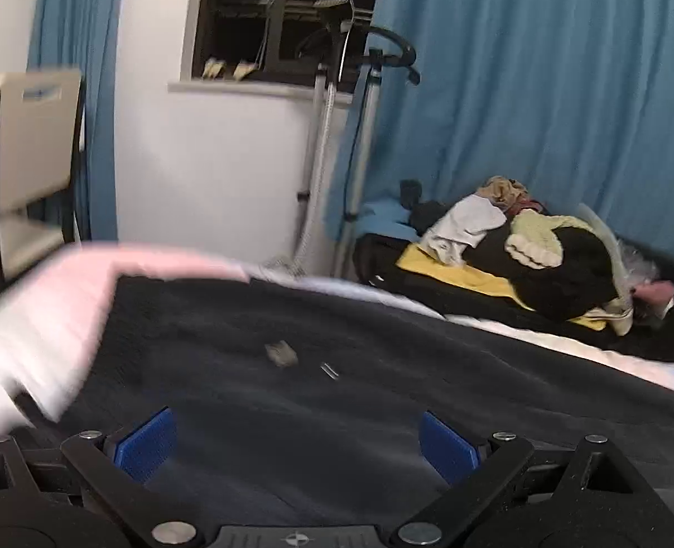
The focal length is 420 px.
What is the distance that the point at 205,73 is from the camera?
1.500 metres

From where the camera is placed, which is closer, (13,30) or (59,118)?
(59,118)

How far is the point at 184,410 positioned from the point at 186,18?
5.223 ft

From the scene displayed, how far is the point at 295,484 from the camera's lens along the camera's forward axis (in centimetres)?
26.9

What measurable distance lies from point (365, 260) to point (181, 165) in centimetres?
91.1

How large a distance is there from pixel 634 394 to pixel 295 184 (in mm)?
1352

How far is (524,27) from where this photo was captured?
47.43 inches

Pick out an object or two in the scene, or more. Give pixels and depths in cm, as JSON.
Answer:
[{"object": "pink-and-white bed", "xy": [23, 306], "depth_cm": 39.3}, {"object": "dark trousers", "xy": [358, 385], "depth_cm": 37.3}]

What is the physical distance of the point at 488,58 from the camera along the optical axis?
1284 millimetres

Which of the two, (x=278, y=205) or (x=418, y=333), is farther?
(x=278, y=205)

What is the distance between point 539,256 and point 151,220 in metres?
1.501

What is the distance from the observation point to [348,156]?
128.8 centimetres

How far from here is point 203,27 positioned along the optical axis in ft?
4.682

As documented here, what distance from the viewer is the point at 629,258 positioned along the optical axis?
134.0cm

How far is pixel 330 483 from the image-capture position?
10.60 inches

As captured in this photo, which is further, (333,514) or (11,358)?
(11,358)

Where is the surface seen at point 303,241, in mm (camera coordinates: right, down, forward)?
(-110, -107, 1382)

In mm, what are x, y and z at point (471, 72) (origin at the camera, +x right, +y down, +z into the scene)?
(475, -702, 1292)
